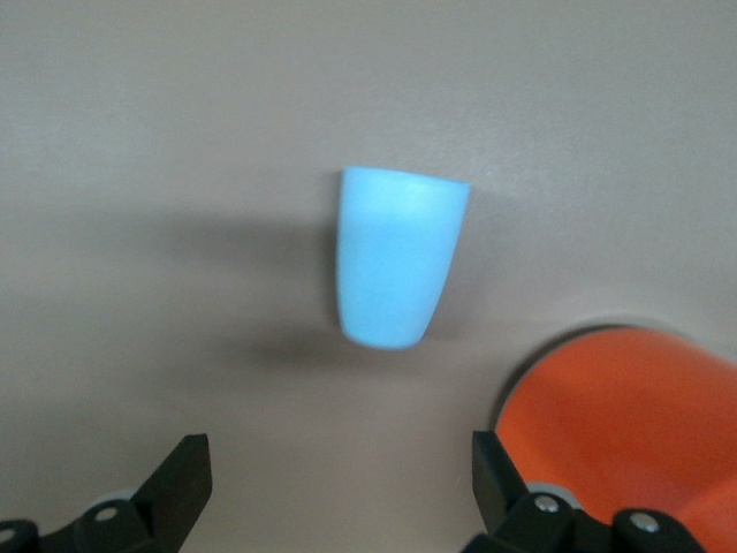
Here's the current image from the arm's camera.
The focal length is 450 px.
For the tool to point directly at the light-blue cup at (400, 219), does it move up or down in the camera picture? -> up
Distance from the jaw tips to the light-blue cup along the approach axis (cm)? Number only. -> 8.9
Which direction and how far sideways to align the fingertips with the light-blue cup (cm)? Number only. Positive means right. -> 2.7
